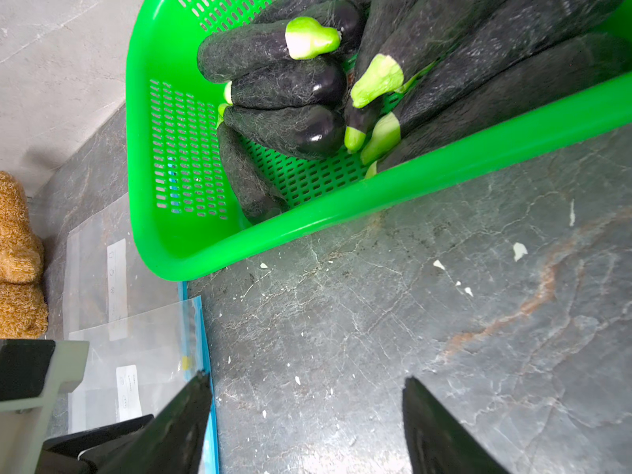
what side of the green basket seen at [194, 234] is the gripper on, horizontally speaking, in this image? Right
From the camera's view, compared with the green basket seen at [194, 234], is the long dark eggplant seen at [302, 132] right or left? Right
To drag the long dark eggplant across to the green basket seen at [194, 234], does it go up or down in the image? Down
Would a 0.071 m advance along the gripper axis leave the fingertips short of the level of the long dark eggplant? Write 1 for yes and 0 for no. 1
